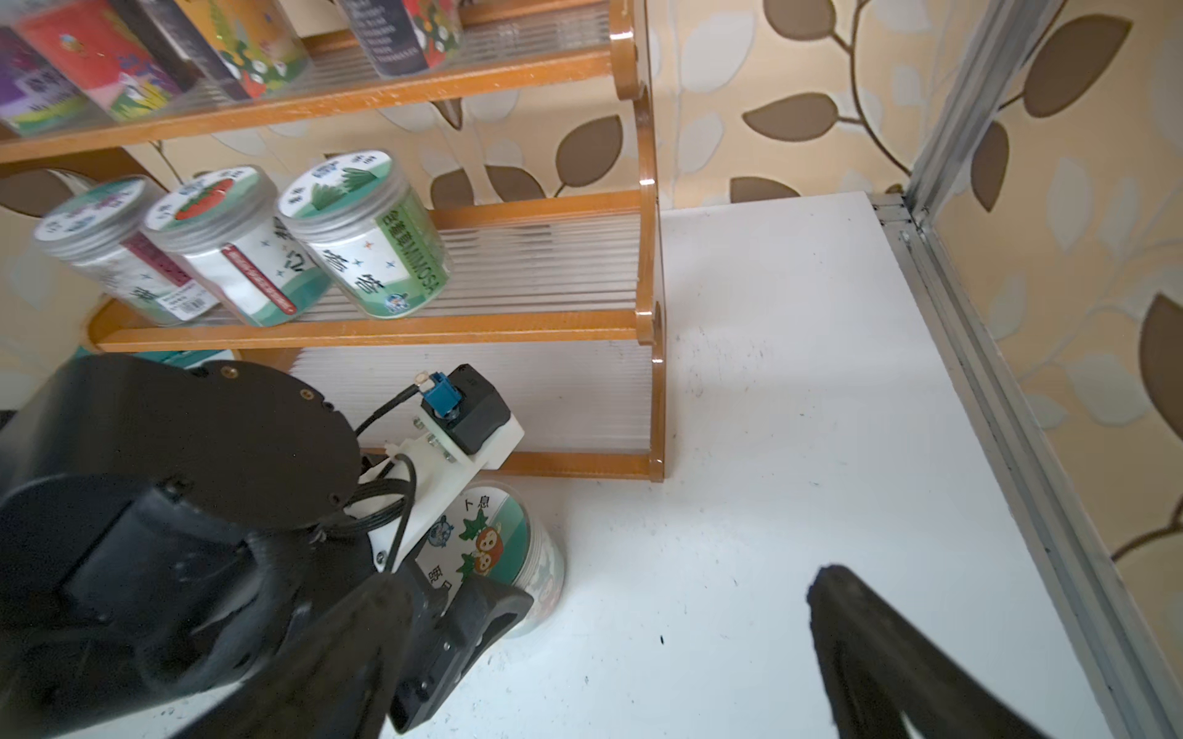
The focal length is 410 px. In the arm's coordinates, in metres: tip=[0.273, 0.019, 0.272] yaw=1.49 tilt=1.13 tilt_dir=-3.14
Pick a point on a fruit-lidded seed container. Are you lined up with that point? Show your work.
Fruit-lidded seed container: pixel (215, 224)
Where the gripper would land if lowered vertically: (662, 670)
Offset right in the picture ≈ -0.270 m
Offset up in the picture ≈ 0.218 m
Picture right, in the arm's axes = (cos(yaw), sin(yaw)) = (cos(1.49), sin(1.49)) = (0.081, 0.997)
Picture up, in the arm's axes = (-sin(yaw), cos(yaw)) = (-0.997, 0.081)
Move = offset right × picture right + offset up × picture up = -0.270 × (0.081, 0.997) + 0.218 × (-0.997, 0.081) = (-0.239, -0.252) m
Target = tip + move = (0.273, 0.019) + (-0.239, -0.252) = (0.034, -0.233) m
Length of the move = √((-0.239)² + (-0.252)²) = 0.347 m
Lined up (within 0.02 m)? 0.347 ≥ 0.02, so no
